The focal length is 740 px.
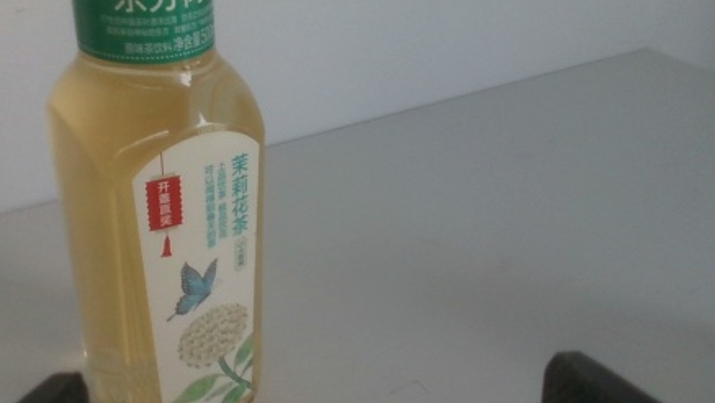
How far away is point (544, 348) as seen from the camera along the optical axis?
341 mm

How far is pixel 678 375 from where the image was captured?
0.332 metres

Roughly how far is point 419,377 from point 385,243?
0.339 feet

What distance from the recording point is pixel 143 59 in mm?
208

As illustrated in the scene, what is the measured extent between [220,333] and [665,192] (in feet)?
1.093

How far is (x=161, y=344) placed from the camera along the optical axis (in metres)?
0.243

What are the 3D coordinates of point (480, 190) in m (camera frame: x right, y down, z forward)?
(0.075, -0.006, 0.463)

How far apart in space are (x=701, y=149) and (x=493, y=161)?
155mm

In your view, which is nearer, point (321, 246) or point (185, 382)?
point (185, 382)

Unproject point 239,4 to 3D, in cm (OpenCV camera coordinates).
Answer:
(-6.6, -11.1, 41.8)

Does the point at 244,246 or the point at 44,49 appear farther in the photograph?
the point at 44,49

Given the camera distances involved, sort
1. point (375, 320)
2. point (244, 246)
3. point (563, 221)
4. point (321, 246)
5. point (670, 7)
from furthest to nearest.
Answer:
point (670, 7)
point (563, 221)
point (321, 246)
point (375, 320)
point (244, 246)

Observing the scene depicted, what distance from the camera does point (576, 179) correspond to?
1.593 feet

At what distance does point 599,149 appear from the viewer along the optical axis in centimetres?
52.7

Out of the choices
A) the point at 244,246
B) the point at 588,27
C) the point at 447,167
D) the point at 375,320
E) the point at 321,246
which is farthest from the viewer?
the point at 588,27

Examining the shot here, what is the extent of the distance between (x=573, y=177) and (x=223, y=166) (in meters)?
0.320

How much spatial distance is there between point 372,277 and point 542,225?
0.382ft

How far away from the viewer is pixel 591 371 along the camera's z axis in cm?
10.9

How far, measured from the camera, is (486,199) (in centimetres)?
45.5

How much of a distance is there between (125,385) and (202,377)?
2.7cm

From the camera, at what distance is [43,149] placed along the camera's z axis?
398 millimetres

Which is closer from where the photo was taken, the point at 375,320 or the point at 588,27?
the point at 375,320

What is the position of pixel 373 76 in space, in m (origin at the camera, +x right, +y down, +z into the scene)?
(0.011, -0.084, 0.504)
